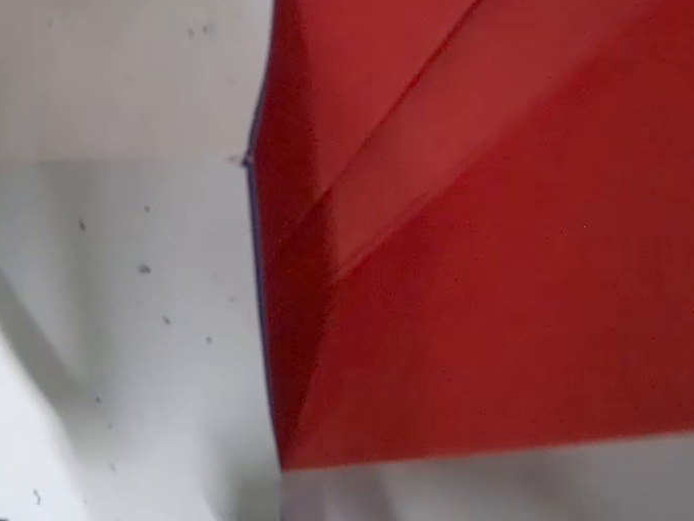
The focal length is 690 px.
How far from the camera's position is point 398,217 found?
9.5 centimetres

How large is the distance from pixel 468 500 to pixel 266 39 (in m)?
0.065

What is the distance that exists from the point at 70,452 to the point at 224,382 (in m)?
0.044

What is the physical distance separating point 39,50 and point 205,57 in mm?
36

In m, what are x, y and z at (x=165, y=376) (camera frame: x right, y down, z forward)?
(-0.032, 0.019, 0.118)

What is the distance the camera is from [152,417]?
4.77 inches

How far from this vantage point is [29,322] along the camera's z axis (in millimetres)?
129

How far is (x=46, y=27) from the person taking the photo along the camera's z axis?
109 mm

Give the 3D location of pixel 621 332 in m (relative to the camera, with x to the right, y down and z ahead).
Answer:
(0.028, 0.007, 0.089)

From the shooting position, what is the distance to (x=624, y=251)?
86mm

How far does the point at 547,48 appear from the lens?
0.275 feet

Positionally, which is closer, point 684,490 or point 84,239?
point 684,490

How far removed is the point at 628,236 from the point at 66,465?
10.7 cm

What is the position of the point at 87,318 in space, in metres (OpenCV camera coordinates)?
(-0.049, 0.011, 0.122)

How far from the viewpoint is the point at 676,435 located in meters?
0.091

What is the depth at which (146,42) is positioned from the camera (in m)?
0.103

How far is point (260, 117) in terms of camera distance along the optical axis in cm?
9.9

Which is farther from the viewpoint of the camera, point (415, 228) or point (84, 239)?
point (84, 239)
